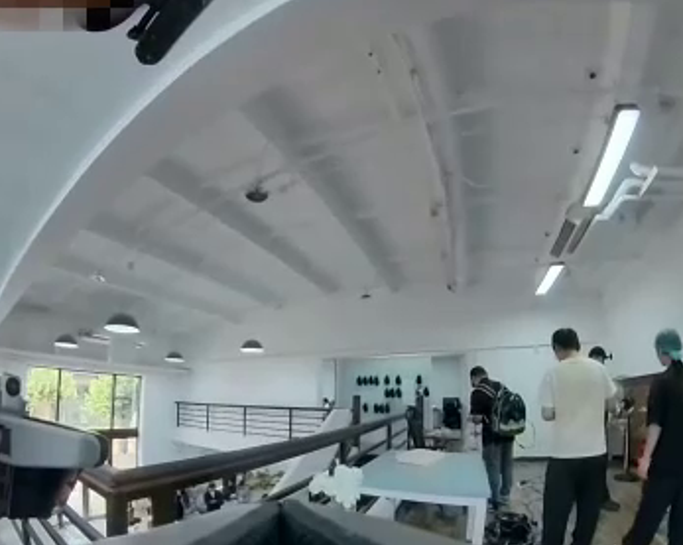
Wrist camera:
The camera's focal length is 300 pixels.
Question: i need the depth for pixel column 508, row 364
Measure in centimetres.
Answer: Depth: 528.8 cm.

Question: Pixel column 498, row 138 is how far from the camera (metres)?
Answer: Somewhere near 2.788 m.

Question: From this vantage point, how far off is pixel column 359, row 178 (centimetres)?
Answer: The camera is 358.6 cm from pixel column 359, row 178.

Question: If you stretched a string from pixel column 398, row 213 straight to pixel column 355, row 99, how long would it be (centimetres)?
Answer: Somewhere around 183.3 cm.

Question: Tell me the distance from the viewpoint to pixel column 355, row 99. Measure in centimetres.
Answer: Its depth is about 263.1 cm.

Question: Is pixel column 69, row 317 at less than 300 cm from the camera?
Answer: No

